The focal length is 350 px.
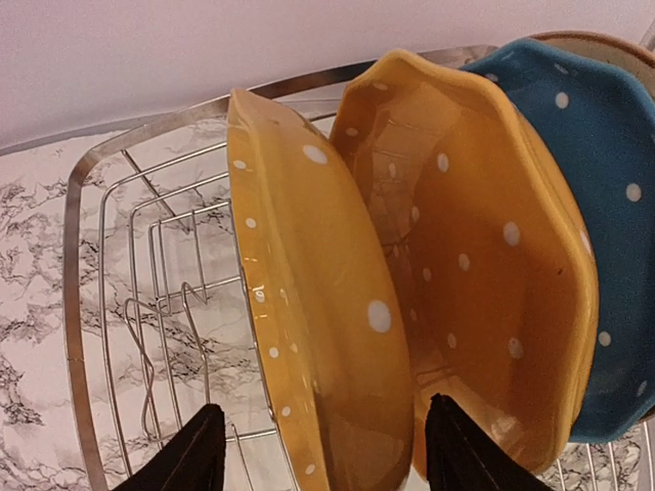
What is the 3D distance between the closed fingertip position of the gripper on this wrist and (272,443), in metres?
0.165

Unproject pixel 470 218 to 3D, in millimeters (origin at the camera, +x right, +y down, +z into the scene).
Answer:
(52, -9, 114)

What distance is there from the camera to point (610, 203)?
0.349ft

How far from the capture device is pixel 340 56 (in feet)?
0.947

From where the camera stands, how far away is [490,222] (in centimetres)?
10.3

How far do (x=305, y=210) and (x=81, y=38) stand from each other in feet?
1.122

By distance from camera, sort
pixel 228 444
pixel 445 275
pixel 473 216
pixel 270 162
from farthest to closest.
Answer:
1. pixel 228 444
2. pixel 445 275
3. pixel 473 216
4. pixel 270 162

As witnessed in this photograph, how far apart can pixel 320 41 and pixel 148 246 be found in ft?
0.767

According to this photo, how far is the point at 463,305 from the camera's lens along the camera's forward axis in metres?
0.127

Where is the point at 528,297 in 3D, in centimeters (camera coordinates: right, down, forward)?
(6.1, 1.6, 9.0)

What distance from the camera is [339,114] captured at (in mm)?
176

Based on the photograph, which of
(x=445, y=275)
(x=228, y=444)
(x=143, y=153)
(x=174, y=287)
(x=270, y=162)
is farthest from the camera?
(x=143, y=153)

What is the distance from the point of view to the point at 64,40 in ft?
0.797

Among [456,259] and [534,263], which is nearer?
[534,263]

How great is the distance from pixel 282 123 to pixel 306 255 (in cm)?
3.8

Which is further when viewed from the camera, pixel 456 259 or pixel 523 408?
pixel 456 259

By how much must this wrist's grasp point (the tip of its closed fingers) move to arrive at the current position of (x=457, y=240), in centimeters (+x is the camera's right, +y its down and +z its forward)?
(5.0, -5.3, 3.0)

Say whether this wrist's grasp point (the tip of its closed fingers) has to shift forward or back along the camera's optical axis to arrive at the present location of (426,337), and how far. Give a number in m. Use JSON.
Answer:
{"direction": "forward", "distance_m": 0.064}

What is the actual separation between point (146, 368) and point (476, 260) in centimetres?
25.0

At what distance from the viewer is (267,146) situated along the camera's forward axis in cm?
7.4

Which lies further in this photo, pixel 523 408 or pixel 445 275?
pixel 445 275

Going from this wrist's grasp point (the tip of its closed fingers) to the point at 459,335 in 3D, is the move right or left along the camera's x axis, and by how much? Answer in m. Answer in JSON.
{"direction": "right", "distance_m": 0.055}

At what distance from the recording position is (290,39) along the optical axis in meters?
0.271

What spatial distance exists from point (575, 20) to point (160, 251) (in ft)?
1.372

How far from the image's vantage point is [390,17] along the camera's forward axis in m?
0.245

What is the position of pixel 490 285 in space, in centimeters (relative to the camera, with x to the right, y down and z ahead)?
(5.8, 1.4, 10.9)

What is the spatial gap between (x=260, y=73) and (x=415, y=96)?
0.233 m
